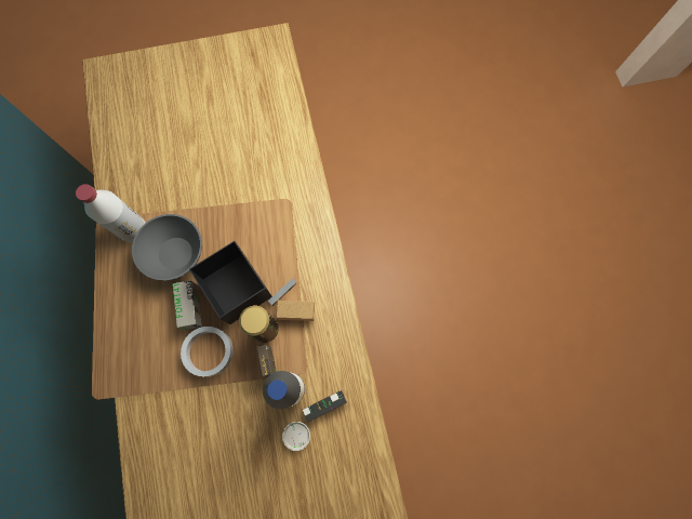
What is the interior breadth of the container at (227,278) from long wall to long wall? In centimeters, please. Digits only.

9.7

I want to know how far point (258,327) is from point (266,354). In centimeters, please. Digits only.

7.4

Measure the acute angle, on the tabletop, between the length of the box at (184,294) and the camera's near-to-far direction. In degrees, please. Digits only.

14

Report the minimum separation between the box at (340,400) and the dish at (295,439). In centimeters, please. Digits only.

0.7

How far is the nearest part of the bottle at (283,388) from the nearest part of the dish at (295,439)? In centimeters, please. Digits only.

2.9

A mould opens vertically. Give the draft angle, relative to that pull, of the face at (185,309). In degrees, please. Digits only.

90

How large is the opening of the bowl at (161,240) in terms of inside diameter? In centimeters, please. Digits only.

13.1

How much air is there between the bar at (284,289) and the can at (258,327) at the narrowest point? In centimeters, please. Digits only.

2.3

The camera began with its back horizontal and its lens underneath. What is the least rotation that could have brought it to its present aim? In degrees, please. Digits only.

16

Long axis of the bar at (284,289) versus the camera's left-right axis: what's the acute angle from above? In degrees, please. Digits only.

45

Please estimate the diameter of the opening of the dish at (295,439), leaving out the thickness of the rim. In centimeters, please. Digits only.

4.9

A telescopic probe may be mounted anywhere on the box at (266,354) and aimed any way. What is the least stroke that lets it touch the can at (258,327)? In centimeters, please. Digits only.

1.1

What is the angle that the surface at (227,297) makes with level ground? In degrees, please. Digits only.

0

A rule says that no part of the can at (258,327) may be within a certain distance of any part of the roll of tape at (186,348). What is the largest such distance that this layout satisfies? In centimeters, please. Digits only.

4.5

